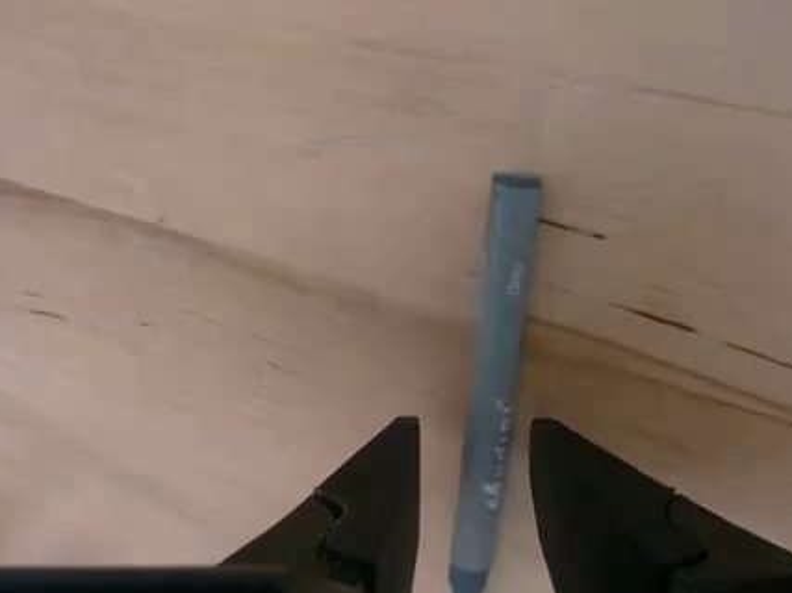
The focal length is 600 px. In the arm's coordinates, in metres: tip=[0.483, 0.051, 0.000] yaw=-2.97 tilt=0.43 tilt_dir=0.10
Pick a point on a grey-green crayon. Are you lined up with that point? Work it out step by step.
Grey-green crayon: pixel (494, 388)
Going straight down, the gripper lands at: (483, 439)
Offset right in the image: about 0.001 m
Offset up in the image: about 0.010 m
Image right, in the arm's axes = (cos(yaw), sin(yaw)) = (cos(-2.97), sin(-2.97)) = (-0.985, -0.171)
Image up, in the arm's axes = (-sin(yaw), cos(yaw)) = (0.171, -0.985)
Move = offset right * image right + offset up * image up = 0.001 * (-0.985, -0.171) + 0.010 * (0.171, -0.985) = (0.001, -0.010) m
Target = tip + move = (0.483, 0.051) + (0.001, -0.010) = (0.484, 0.041) m
Length of the move = sqrt(0.001^2 + (-0.010)^2) = 0.010 m
Lined up (within 0.02 m)? 0.010 < 0.02, so yes
